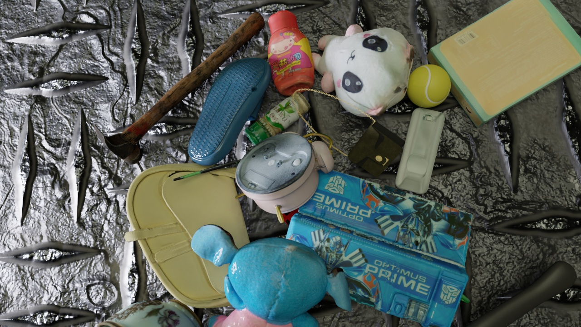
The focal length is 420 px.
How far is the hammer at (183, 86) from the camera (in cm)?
67.2
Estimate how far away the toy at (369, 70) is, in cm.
64.9
